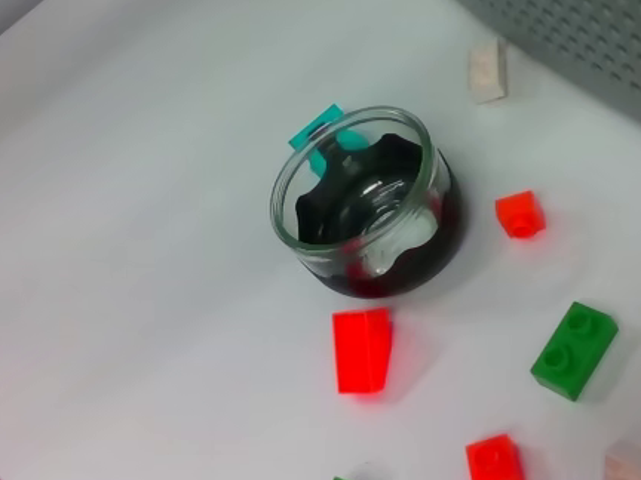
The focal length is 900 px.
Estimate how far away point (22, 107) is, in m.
0.65
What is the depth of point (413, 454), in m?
0.33
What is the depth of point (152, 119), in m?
0.56
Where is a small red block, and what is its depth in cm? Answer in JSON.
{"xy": [494, 464], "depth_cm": 30.8}
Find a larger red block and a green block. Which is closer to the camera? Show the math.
Larger red block: pixel (362, 332), depth ≈ 35.7 cm
Green block: pixel (586, 331), depth ≈ 32.1 cm
Depths: 32.1 < 35.7
Answer: green block
